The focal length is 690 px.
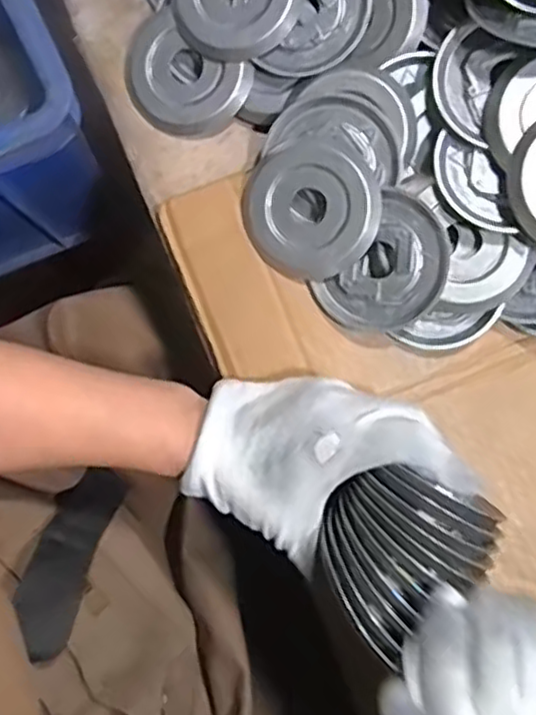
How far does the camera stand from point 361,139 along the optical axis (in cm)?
41.1

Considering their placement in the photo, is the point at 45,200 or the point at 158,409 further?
the point at 45,200

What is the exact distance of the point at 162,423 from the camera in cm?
37.4

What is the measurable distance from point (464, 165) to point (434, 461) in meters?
0.17

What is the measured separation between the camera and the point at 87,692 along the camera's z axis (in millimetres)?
386

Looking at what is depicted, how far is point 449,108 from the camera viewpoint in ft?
1.29

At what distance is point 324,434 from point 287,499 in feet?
0.14

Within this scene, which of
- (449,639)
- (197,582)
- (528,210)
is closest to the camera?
(449,639)

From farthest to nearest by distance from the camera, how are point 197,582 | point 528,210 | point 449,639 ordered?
point 197,582
point 528,210
point 449,639

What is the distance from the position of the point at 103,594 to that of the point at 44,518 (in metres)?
0.06

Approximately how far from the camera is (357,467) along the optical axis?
1.168 feet

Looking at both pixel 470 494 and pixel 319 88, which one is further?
pixel 319 88

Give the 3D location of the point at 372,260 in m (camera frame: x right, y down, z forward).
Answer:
(0.065, -0.060, 0.421)

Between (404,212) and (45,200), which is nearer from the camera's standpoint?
(404,212)

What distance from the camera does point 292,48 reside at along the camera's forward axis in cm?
40.9

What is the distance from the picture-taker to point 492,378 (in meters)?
0.43

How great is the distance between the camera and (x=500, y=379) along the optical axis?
43.2 cm

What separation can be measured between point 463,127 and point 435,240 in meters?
0.07

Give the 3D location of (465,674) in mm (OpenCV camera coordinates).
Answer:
(89, 140, 329)

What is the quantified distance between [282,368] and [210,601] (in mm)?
183

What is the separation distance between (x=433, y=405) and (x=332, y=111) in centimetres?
19.1

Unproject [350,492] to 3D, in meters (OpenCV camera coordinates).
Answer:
(0.043, 0.068, 0.366)

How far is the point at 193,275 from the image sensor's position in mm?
431
